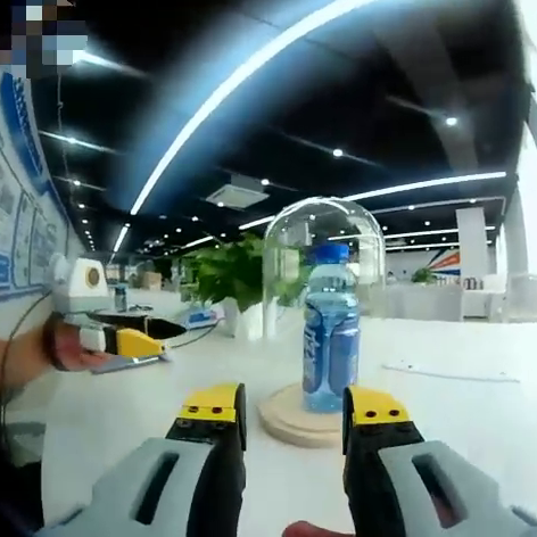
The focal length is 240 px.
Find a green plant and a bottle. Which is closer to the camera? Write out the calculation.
Green plant: pixel (225, 270), depth ≈ 61.3 cm
Bottle: pixel (332, 304), depth ≈ 26.4 cm
Depths: 26.4 < 61.3
Closer: bottle
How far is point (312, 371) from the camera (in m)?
0.27
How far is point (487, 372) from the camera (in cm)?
31.9
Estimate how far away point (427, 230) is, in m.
4.79
